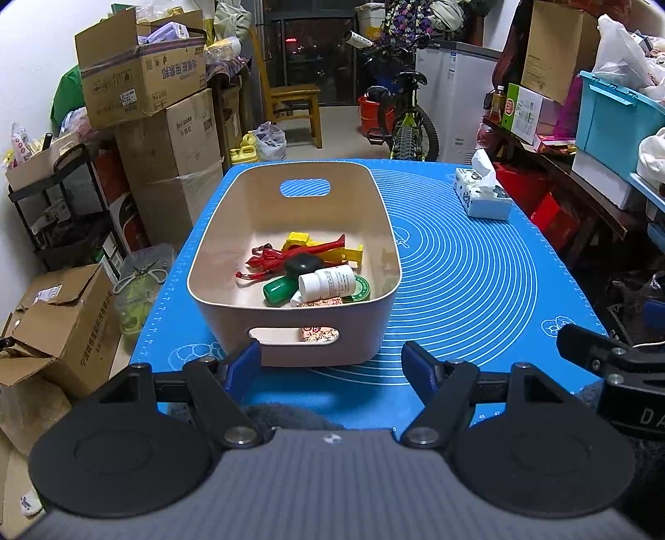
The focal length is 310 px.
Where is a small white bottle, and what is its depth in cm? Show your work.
Position in the image: (331, 282)
Endpoints: (298, 289), (354, 278)
Size in pixels = √((354 − 298)² + (289 − 278)²) = 57 px
Physical size ≈ 6.5 cm
Depth = focal length × physical size ÷ size in pixels = 310 × 6.5 ÷ 57 = 35.4 cm
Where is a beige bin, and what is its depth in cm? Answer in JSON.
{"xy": [252, 214], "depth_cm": 49.2}
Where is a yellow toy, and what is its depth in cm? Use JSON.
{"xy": [340, 256], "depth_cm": 43.3}
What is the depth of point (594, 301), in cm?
76.7
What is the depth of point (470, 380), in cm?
8.3
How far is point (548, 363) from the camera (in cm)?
31.5
